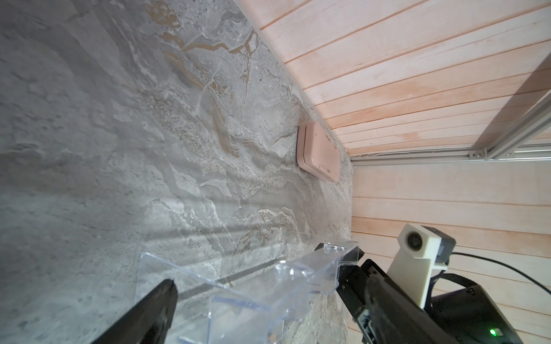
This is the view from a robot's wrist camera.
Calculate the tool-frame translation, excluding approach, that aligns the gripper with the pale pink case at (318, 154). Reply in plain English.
The sideways and vertical offset from the gripper's axis to the pale pink case at (318, 154) is 7.6 centimetres to the right and 2.1 centimetres down.
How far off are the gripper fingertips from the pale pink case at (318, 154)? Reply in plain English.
The gap from the gripper tips to the pale pink case is around 23.6 centimetres.
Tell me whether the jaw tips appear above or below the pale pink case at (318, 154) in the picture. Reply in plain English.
The jaw tips appear below the pale pink case at (318, 154) in the picture.
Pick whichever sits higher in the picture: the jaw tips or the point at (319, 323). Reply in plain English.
The jaw tips are higher in the picture.
